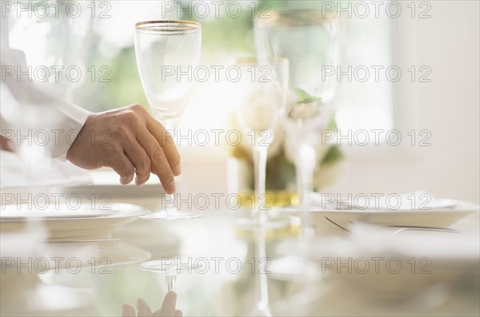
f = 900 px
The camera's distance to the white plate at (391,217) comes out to 1.2 m.
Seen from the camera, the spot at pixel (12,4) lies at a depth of 1.3 m.
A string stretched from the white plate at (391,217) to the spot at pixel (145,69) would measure 0.4 m.
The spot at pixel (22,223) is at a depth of 1.3 m.
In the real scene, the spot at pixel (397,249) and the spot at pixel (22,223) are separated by 0.6 m, point to point.
